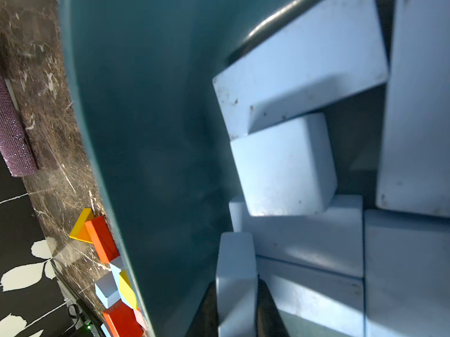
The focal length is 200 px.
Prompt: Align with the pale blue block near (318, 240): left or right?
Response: right

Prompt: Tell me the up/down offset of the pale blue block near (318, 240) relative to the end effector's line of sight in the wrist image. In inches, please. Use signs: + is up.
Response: 1.1

